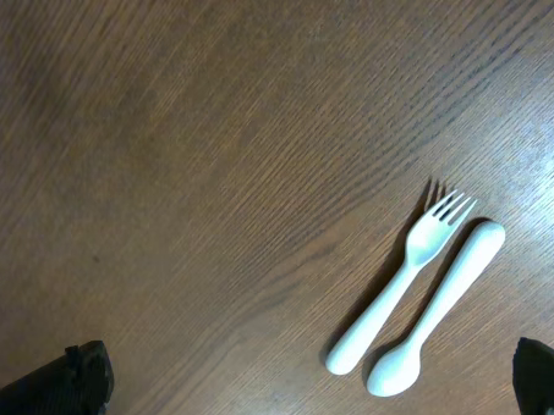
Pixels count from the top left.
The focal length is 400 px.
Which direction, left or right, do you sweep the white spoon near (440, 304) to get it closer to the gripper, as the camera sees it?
Left.
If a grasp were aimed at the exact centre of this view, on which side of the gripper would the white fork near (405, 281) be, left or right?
Right.
